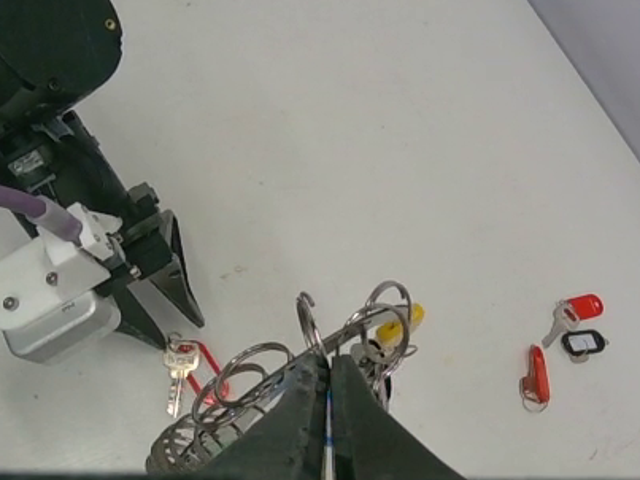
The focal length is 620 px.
Q1. I'm wondering how far the surface at [110, 382] is from the surface at [596, 42]. [centimeters] Format: JSON
A1. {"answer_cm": 66.2}

Q2. I'm wondering how far the surface at [391, 425] is from the surface at [253, 147]. [centimeters] Format: JSON
A2. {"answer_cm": 45.3}

Q3. I'm wondering how far the surface at [405, 406] is from the surface at [621, 129]. [centimeters] Format: JSON
A3. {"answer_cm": 46.1}

Q4. What's the distance to the surface at [391, 425] from the camera position in centimeters? Format: JSON
A4. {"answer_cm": 9.6}

Q5. I want the one farther from the camera, the surface at [596, 42] or the surface at [110, 382]. Format: JSON
A5. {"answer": "surface at [596, 42]"}

Q6. distance camera the surface at [405, 406]
[centimeters] Format: JSON
A6. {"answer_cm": 46.2}

Q7. Estimate how far from the lens the surface at [621, 129] is. [centimeters] Format: JSON
A7. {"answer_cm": 71.9}

Q8. Estimate depth: the surface at [253, 147]. [centimeters] Format: JSON
A8. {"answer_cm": 53.0}

